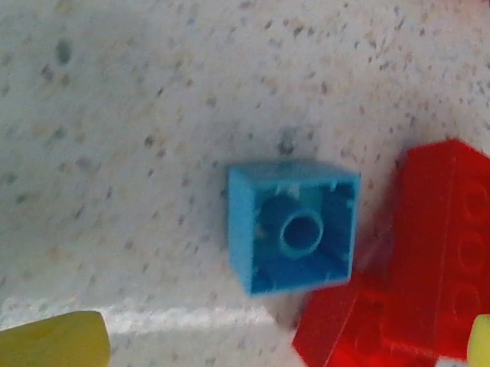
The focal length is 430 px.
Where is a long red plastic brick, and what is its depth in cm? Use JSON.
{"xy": [454, 245], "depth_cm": 12.4}
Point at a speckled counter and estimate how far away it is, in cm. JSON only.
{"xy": [94, 78], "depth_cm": 10.6}
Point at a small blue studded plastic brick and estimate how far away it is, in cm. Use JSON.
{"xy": [294, 238], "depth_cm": 12.0}
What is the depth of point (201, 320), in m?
0.135
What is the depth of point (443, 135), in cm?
15.4
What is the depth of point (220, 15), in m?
0.113
